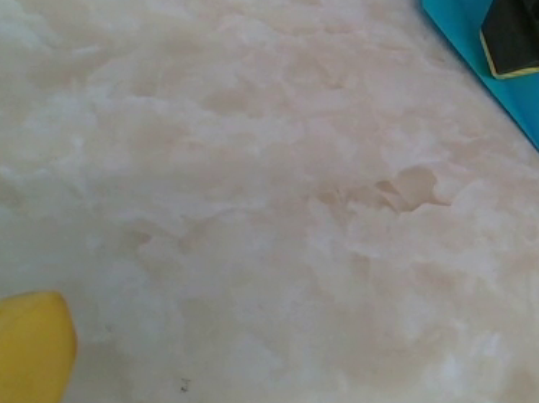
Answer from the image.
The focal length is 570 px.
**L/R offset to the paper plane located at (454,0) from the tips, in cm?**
Estimate: 7.4 cm to the right.

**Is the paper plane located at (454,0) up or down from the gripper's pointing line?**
Go down.

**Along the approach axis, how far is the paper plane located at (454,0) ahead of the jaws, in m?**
0.348 m.

